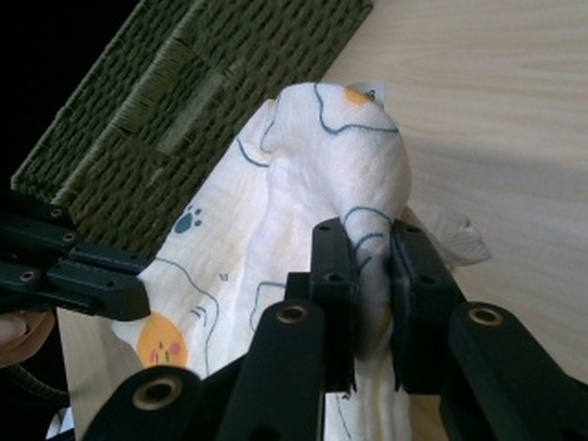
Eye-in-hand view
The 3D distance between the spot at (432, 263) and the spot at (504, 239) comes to 5 inches.
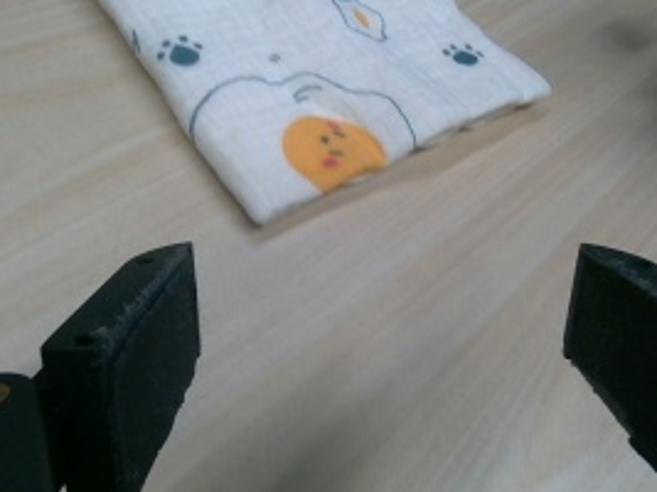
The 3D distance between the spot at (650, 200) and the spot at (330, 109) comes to 6 inches.
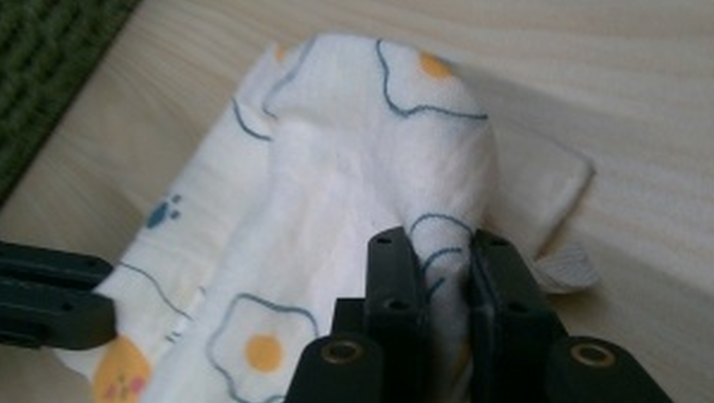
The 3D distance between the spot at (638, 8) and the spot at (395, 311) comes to 4 inches.
